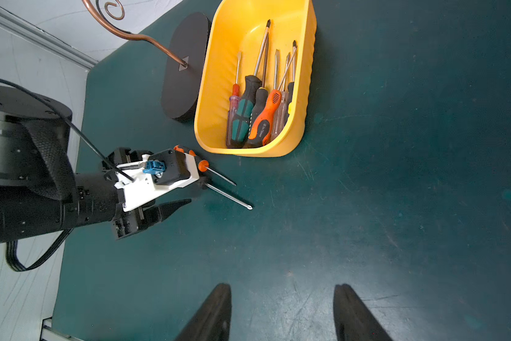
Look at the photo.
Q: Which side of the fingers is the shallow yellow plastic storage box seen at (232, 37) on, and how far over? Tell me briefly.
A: Just about 7.5 cm left.
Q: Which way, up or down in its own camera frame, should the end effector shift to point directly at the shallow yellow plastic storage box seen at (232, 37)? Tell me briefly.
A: Up.
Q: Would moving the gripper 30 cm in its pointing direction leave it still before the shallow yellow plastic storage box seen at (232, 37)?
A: Yes.
